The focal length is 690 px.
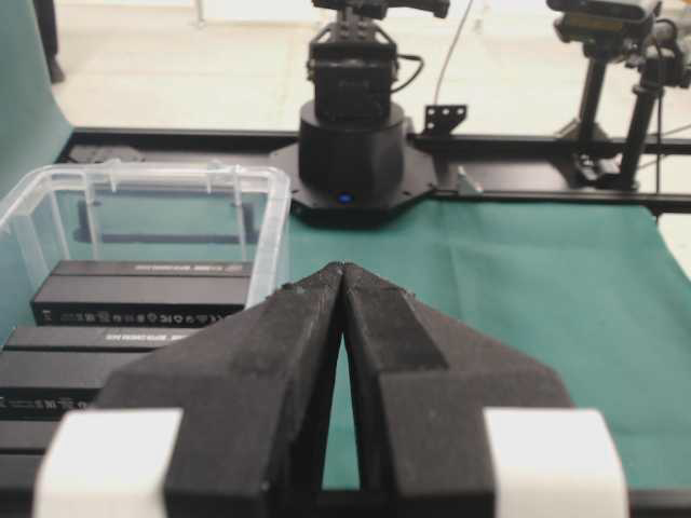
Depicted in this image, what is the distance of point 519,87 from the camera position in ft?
10.843

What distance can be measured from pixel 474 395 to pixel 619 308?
2.044 ft

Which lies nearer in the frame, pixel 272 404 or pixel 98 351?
pixel 272 404

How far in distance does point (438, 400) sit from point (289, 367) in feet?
0.074

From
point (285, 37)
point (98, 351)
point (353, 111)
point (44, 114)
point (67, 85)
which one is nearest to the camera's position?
point (98, 351)

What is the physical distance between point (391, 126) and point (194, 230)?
28.9 centimetres

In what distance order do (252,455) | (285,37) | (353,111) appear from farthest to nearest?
(285,37) → (353,111) → (252,455)

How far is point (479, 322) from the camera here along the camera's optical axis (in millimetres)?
627

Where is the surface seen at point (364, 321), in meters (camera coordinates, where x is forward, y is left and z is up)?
(0.119, -0.005, -0.012)

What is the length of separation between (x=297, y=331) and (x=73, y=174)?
48.2cm

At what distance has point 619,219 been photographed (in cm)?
80.6

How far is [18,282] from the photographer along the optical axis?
1.648 feet

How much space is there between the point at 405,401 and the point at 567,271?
0.666m

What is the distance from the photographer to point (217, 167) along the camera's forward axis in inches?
21.77

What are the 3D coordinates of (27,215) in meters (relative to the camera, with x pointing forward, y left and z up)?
(0.505, 0.226, 0.028)

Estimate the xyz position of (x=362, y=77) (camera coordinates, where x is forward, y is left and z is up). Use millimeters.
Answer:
(744, -30, 191)

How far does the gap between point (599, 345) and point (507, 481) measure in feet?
1.892

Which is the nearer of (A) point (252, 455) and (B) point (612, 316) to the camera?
(A) point (252, 455)

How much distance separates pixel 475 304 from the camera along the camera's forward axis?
0.649 meters

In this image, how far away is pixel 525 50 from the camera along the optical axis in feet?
12.722

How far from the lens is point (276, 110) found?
309.2cm

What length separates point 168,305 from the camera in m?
0.495

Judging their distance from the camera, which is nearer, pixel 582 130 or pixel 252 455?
pixel 252 455
